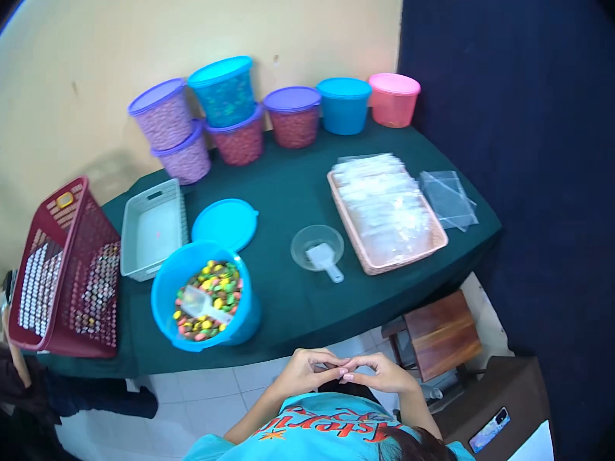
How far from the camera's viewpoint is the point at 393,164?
0.623 meters

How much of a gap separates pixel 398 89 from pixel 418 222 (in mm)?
525

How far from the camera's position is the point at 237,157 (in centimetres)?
77.8

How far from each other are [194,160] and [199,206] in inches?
6.94

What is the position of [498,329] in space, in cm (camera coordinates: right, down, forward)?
(77.8, 41.7, 66.7)

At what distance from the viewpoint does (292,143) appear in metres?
0.820

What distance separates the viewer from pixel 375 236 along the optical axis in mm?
553

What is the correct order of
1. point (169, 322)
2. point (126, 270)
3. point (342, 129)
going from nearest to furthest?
point (169, 322), point (126, 270), point (342, 129)

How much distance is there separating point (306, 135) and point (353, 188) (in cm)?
33.1

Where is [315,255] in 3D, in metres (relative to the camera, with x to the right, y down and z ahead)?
(0.019, 0.060, 0.576)

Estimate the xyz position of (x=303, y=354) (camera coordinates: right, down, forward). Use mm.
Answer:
(-6, 179, 305)

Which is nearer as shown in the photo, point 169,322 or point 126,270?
point 169,322

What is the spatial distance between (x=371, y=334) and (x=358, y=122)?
104.1 centimetres

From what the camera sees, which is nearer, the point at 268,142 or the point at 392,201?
the point at 392,201

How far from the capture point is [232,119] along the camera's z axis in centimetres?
64.8

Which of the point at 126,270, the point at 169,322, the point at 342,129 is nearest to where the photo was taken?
the point at 169,322

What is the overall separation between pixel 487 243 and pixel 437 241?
0.334m

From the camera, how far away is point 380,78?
77.4 centimetres

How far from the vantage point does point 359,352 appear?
1.106 meters

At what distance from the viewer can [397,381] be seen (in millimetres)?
272

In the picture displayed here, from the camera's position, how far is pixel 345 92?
2.449ft

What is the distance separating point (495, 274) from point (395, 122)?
2.361 ft
